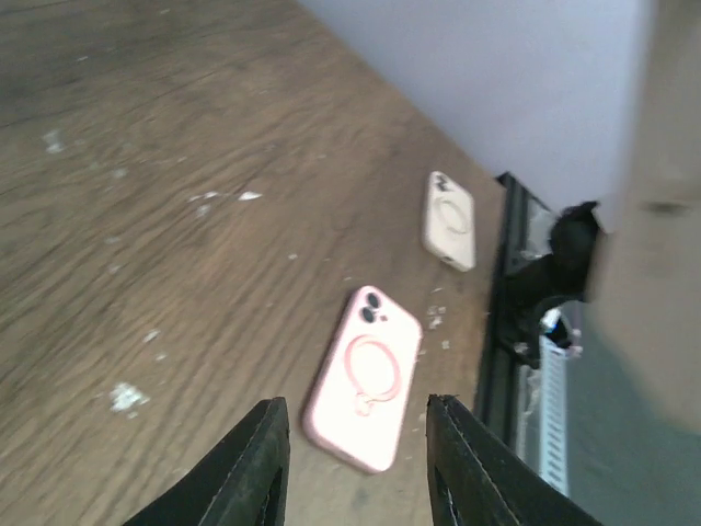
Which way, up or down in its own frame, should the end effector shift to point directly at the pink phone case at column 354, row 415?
down
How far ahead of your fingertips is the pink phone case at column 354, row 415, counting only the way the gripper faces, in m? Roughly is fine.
about 0.17 m
